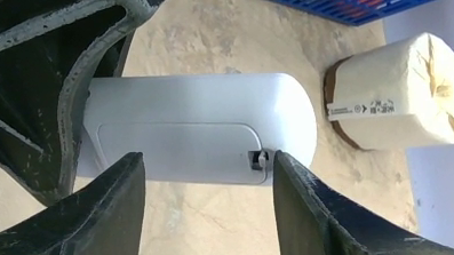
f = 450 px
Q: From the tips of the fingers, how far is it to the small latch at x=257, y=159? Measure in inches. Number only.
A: 0.6
